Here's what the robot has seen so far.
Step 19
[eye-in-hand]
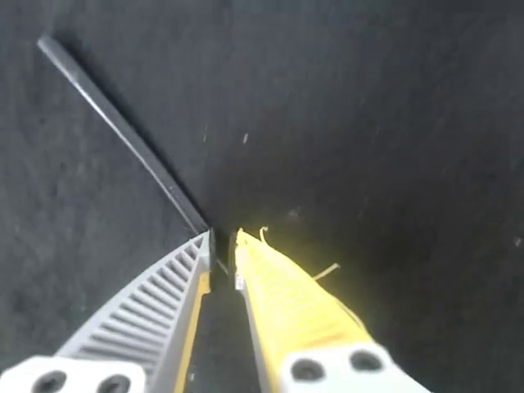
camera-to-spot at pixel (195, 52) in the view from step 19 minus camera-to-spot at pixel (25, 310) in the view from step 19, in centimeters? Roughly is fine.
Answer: -3
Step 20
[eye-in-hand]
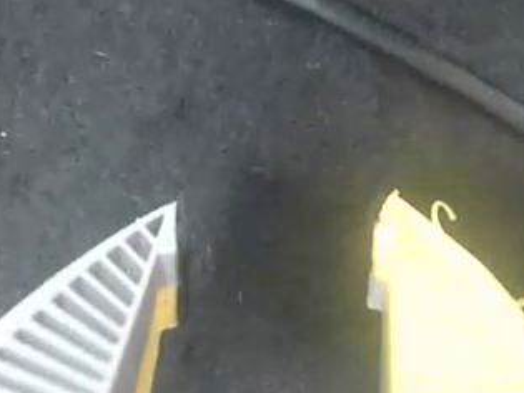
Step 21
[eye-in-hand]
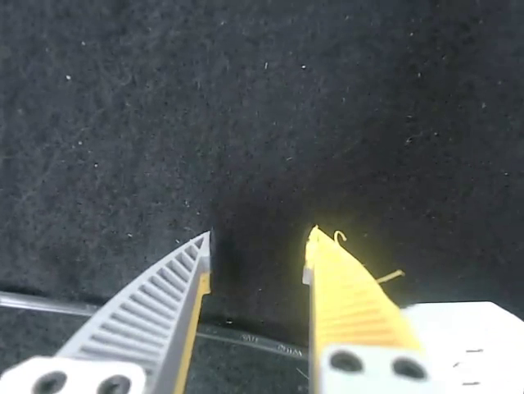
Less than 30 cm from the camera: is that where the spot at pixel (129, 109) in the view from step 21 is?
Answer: Yes
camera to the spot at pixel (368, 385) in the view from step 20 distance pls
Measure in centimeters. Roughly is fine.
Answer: 14
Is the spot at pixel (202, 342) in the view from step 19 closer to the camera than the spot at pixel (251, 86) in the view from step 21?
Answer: No
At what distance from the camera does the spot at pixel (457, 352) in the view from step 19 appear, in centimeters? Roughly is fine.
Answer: 15
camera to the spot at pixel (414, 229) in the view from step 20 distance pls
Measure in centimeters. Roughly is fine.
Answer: 11
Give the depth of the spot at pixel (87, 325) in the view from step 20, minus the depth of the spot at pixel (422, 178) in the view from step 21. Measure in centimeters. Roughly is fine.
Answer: -3
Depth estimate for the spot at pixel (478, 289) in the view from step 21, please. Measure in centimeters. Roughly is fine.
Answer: 14
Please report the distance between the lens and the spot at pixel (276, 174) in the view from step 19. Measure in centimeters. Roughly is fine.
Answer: 13
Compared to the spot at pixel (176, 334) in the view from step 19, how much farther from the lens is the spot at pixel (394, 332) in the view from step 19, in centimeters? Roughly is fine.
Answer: 6
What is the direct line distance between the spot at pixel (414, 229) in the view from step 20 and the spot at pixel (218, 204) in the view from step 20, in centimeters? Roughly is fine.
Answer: 4
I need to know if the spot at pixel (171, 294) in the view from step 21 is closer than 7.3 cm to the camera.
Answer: No
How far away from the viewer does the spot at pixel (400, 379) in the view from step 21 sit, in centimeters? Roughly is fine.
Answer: 7
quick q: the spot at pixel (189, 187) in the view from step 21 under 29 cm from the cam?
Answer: Yes
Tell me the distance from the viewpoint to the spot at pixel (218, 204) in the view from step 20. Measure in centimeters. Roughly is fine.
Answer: 14
